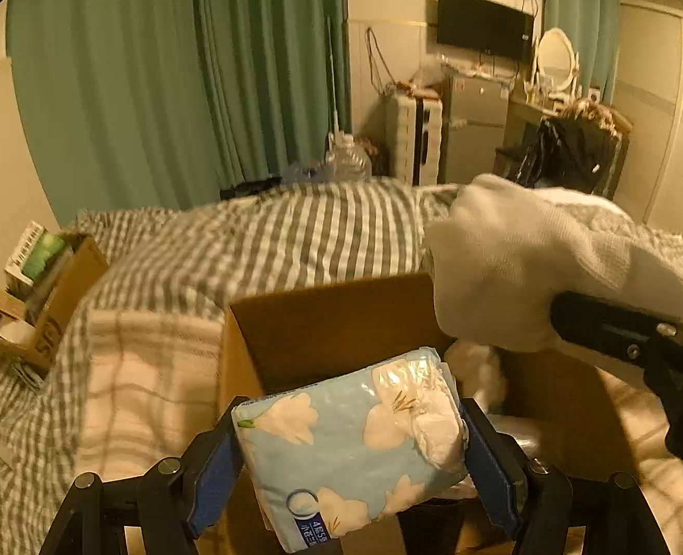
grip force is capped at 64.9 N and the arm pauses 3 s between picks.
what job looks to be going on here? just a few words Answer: moving items in or out of a box
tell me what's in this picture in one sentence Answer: a gripper holds a light blue flowered pack over an open cardboard box on a bed with checked bedding, with a white-gloved hand at the right and a suitcase, fridge and curtains behind.
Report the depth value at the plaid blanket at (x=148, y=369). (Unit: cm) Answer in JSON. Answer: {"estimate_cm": 21.2}
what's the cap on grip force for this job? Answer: the grip force is capped at 64.9 N.
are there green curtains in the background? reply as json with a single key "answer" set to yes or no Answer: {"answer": "yes"}
